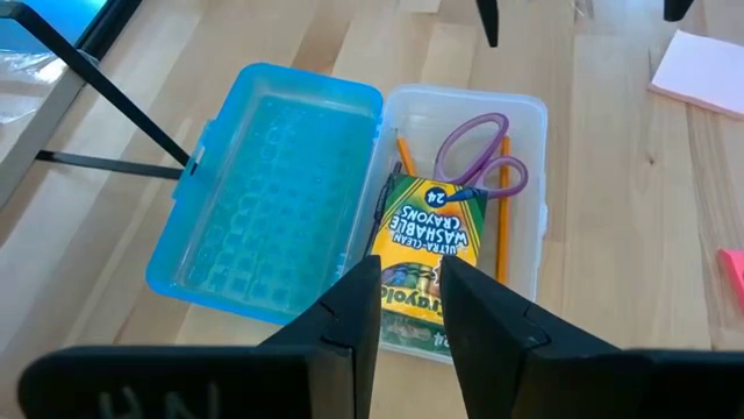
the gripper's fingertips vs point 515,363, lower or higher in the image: Higher
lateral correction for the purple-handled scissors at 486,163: Right
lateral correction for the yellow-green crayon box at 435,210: Right
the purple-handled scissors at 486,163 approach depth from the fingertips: 20.1 centimeters
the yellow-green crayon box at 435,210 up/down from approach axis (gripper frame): Down by 3.2 centimeters
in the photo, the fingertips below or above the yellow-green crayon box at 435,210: Below
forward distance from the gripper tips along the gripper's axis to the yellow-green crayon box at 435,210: 15.0 centimeters
